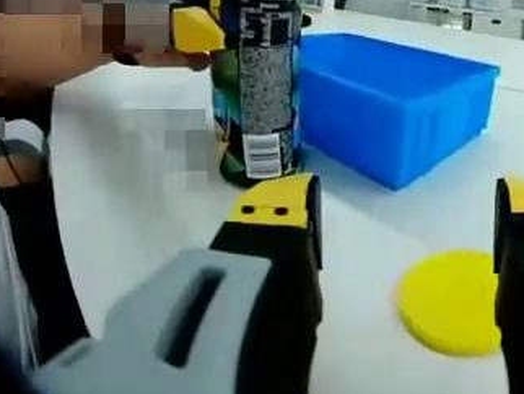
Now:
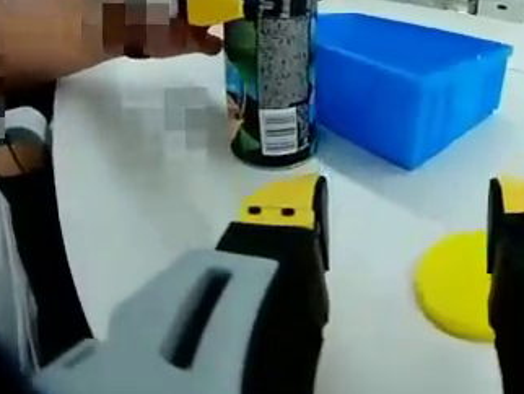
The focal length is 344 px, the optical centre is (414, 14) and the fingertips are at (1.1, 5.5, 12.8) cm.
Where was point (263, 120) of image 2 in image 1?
[247, 144]
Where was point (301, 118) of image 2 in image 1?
[285, 143]
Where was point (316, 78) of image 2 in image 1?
[301, 103]
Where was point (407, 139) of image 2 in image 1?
[394, 160]
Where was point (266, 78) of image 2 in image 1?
[248, 105]
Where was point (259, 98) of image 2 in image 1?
[242, 123]
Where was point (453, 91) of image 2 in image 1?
[440, 113]
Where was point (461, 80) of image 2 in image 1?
[448, 102]
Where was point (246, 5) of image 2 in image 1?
[227, 37]
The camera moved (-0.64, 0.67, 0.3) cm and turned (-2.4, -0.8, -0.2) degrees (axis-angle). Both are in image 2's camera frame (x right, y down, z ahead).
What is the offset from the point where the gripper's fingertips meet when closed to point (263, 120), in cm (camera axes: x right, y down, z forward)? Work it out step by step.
Same point in image 1: (247, 144)
Lens distortion: too large to triangulate
Depth by eye ~ 19.6 cm
Right of the camera ~ -9.6 cm
Down from the camera ~ 6.7 cm
From the fingertips = (right, down, depth) - fingertips = (-9.6, 6.7, 19.6) - (1.1, 5.5, 12.8) = (-10.7, 1.2, 6.8) cm
Between the fingers? no
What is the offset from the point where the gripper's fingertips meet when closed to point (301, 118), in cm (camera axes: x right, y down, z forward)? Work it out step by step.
Same point in image 1: (285, 143)
Lens distortion: too large to triangulate
Depth by eye ~ 21.0 cm
Right of the camera ~ -7.4 cm
Down from the camera ~ 6.8 cm
From the fingertips = (right, down, depth) - fingertips = (-7.4, 6.8, 21.0) - (1.1, 5.5, 12.8) = (-8.5, 1.3, 8.2) cm
Between the fingers? no
